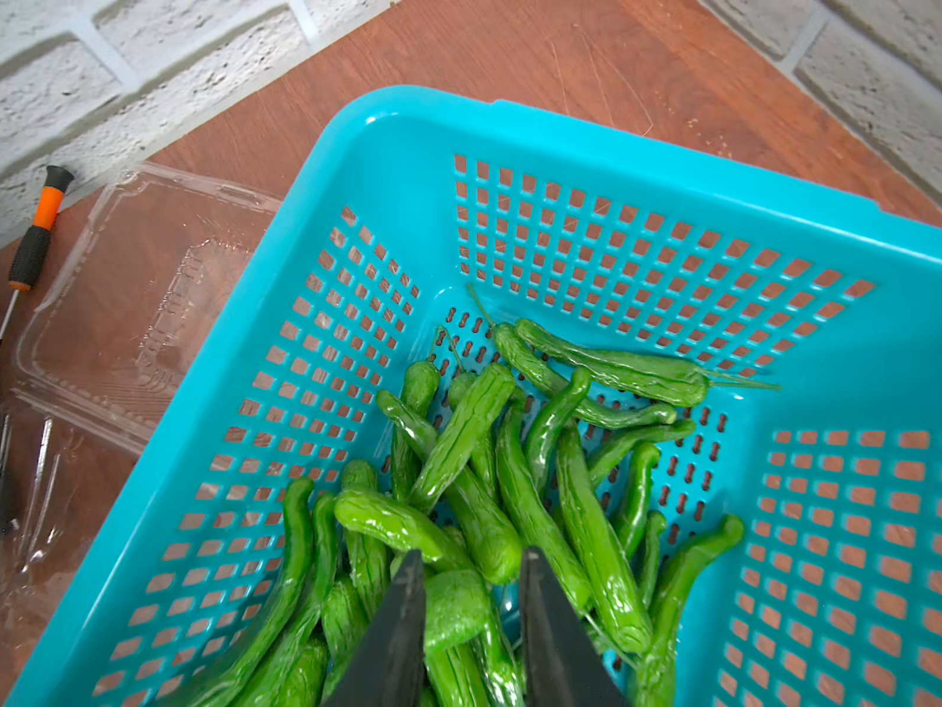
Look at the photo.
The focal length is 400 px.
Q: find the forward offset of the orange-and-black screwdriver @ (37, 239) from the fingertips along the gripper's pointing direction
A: Still 22.8 cm.
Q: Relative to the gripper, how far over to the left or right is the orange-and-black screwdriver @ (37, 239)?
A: 33.0 cm to the left, more or less.
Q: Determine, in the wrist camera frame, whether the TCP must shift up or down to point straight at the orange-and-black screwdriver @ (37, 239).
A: Up, in the camera frame.
